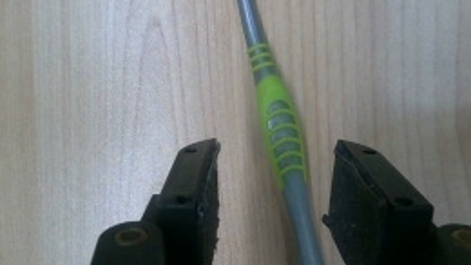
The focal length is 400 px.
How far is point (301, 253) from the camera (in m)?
0.134
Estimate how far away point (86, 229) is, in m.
0.148
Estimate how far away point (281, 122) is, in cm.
13.0
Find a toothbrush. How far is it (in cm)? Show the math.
Pixel: (279, 129)
Opposite edges: (269, 158), (304, 150)
Size in the image = √((304 − 269)² + (158 − 150)²) = 36 px
True size ≈ 1.2 cm
Depth = focal length × true size / size in the image = 400 × 1.2 / 36 = 13.3 cm
